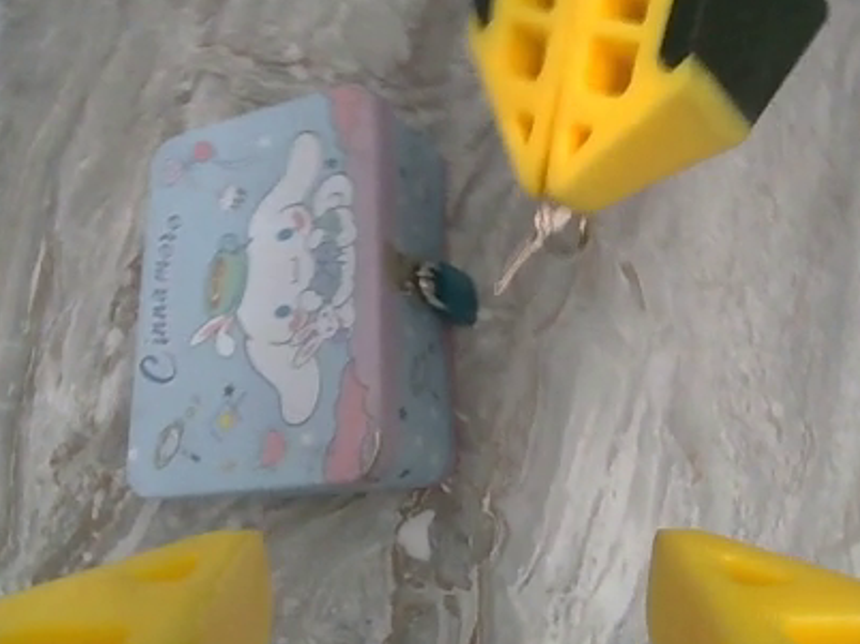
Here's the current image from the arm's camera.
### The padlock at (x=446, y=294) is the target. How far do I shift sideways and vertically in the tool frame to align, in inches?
left: 0.2, then down: 4.1

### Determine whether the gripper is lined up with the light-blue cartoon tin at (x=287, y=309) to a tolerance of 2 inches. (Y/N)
N

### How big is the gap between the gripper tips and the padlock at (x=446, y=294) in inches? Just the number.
11.2

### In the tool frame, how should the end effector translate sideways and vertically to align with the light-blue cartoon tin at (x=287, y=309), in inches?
left: 2.8, then down: 3.9

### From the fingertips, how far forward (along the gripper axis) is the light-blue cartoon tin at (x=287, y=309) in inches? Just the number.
9.5

